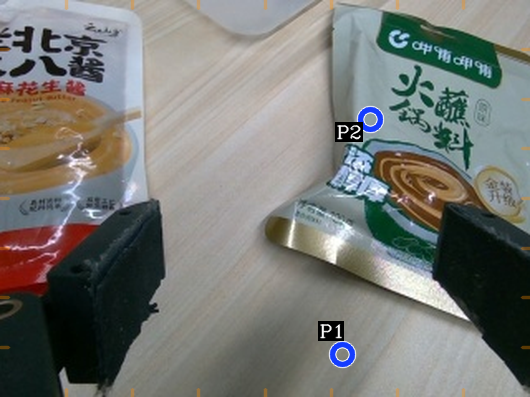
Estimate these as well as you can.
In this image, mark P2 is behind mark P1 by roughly 0.026 m.
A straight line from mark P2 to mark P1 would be 0.100 m long.
